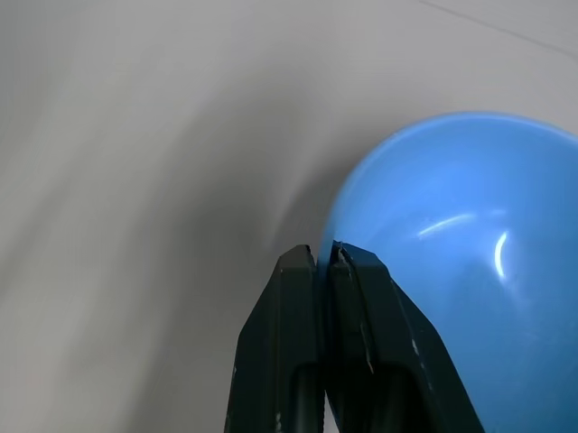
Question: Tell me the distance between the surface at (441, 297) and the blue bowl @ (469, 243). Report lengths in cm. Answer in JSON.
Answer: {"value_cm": 2.5}

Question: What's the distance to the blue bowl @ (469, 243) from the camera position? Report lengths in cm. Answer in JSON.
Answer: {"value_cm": 13.8}

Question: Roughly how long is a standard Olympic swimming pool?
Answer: An Olympic swimming pool is 50 metres long.

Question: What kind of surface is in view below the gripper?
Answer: It's a plain, smooth surface in a light grey or off-white colour.

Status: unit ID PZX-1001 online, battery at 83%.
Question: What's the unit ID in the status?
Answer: The unit ID is PZX-1001.

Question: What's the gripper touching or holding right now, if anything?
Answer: The rim of a blue bowl

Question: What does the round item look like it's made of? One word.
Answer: Plastic

